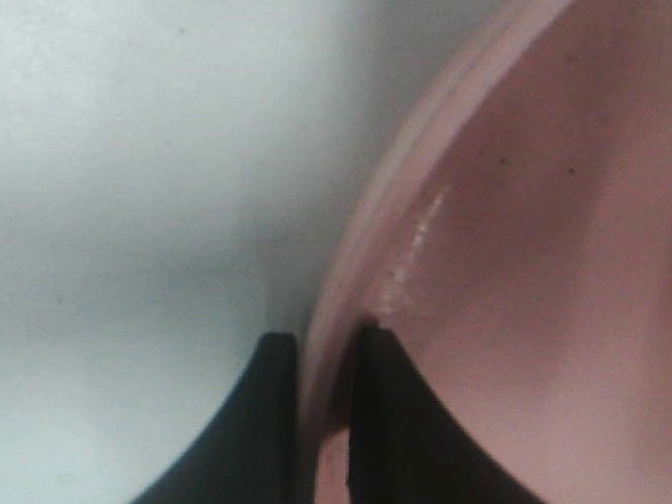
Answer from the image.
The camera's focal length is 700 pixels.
checking depth order, pixel (x=230, y=213) or pixel (x=523, y=311) nearer the camera? Use a full sentence.
Answer:
Of the two, pixel (x=230, y=213) and pixel (x=523, y=311), the one nearest the camera is pixel (x=230, y=213).
checking depth order, pixel (x=564, y=480) or pixel (x=460, y=189) nearer the camera? Use a full sentence.
Answer:
Of the two, pixel (x=564, y=480) and pixel (x=460, y=189), the one nearest the camera is pixel (x=460, y=189).
Judging from the image, how far is pixel (x=105, y=201) from pixel (x=565, y=43)? Use a full sentence.
Answer:
Taking depth into account, pixel (x=105, y=201) and pixel (x=565, y=43) are 2.9 inches apart.
Is pixel (x=105, y=201) in excess of 2 inches from the lens?
Answer:
yep
How far back from the lens is pixel (x=565, y=43)? Use a full sentence.
Answer:
Pixel (x=565, y=43) appears at a camera distance of 4.3 inches.
What's the z-distance of pixel (x=305, y=453) from the camera? Use a full sentence.
Answer:
The range from the camera to pixel (x=305, y=453) is 4.4 inches.
